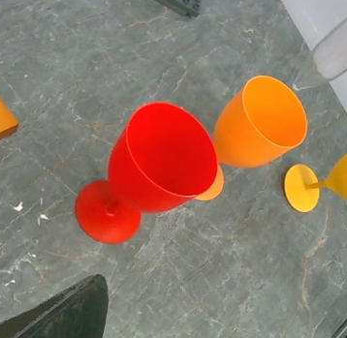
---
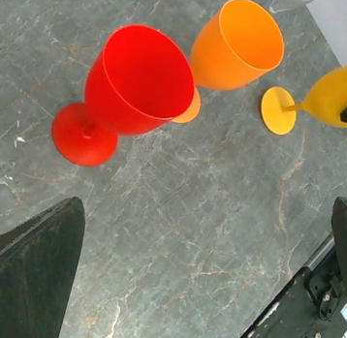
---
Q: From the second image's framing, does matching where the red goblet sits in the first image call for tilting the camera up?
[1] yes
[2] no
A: 1
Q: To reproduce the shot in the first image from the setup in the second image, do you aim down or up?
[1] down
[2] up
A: 2
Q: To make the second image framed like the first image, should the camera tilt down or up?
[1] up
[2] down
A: 1
